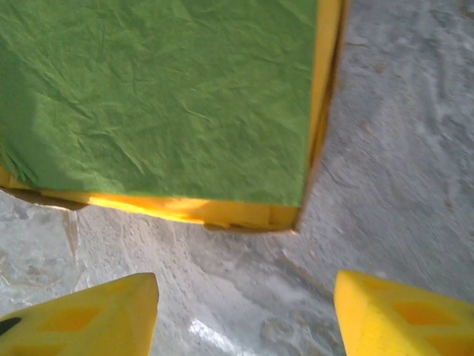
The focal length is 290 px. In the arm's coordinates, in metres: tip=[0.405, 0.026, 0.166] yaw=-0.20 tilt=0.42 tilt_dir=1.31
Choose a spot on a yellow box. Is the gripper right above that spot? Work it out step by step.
Yellow box: pixel (223, 211)
Going straight down, the gripper lands at: (240, 228)
Gap right in the picture ≈ -0.010 m
Gap up in the picture ≈ 0.011 m
Picture right, in the arm's axes = (cos(yaw), sin(yaw)) = (cos(-0.20), sin(-0.20)) = (0.980, -0.199)
Picture up, in the arm's axes = (-sin(yaw), cos(yaw)) = (0.199, 0.980)
Move = gap right · picture right + gap up · picture up = -0.010 · (0.980, -0.199) + 0.011 · (0.199, 0.980) = (-0.008, 0.013) m
Goal = tip + move = (0.405, 0.026) + (-0.008, 0.013) = (0.397, 0.039) m
Length of the move = √((-0.008)² + 0.013²) = 0.015 m
Lined up (within 0.02 m)? 0.015 < 0.02, so yes
